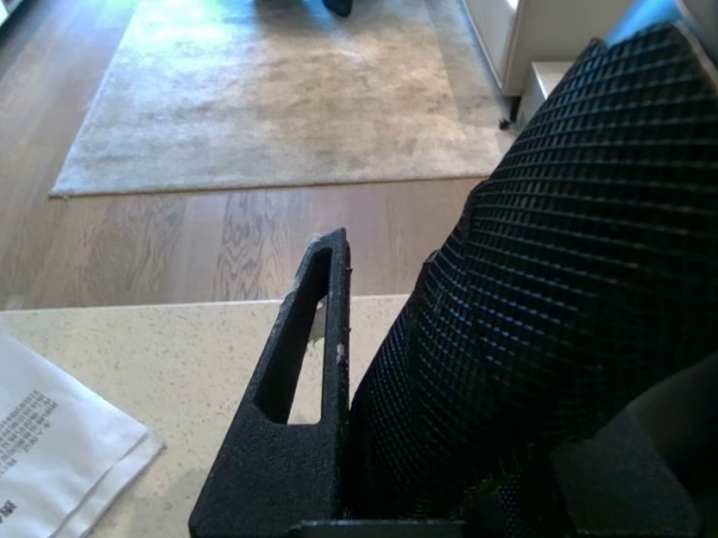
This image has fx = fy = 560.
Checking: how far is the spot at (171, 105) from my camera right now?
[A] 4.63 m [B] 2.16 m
[B] 2.16 m
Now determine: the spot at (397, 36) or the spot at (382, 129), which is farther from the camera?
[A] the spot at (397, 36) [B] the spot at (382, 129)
[A] the spot at (397, 36)
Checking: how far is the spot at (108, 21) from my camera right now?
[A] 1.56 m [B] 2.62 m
[B] 2.62 m
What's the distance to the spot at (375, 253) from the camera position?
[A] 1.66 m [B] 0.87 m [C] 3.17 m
[A] 1.66 m
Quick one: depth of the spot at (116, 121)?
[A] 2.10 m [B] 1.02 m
[A] 2.10 m
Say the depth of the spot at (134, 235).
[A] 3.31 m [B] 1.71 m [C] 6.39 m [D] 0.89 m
[B] 1.71 m
